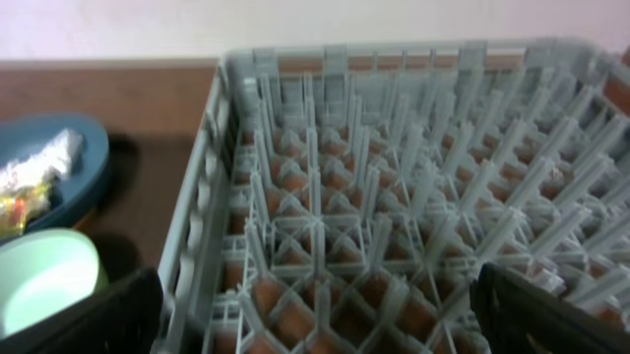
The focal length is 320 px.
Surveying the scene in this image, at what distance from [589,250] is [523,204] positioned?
0.070 m

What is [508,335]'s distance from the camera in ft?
0.224

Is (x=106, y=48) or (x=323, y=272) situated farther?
(x=106, y=48)

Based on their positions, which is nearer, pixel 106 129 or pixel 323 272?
pixel 323 272

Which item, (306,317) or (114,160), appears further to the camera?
(114,160)

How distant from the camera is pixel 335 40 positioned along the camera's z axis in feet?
1.842

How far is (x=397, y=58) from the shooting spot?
43.9cm

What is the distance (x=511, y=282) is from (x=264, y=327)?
0.241 m

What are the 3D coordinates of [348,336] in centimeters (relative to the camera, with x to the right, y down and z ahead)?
(3.2, 14.0, 27.5)

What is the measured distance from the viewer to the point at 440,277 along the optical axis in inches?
12.06

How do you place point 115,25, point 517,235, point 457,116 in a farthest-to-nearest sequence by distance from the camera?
point 115,25 > point 457,116 > point 517,235

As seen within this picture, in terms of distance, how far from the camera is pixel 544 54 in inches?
17.33

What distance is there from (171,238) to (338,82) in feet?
1.037

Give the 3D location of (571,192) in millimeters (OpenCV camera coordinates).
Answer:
(277, 18, 338)

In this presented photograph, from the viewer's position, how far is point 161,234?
0.347 m

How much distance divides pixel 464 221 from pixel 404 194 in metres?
0.068

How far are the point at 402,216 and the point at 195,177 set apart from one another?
0.214 m

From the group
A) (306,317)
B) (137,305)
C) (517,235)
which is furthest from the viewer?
(517,235)

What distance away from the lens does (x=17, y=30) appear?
0.557 metres

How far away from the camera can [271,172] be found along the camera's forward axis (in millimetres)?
377

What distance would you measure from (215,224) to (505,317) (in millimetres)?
280

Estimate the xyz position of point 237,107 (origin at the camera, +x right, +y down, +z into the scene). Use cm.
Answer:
(-10.2, -9.3, 43.9)

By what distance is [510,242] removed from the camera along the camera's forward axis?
321 millimetres
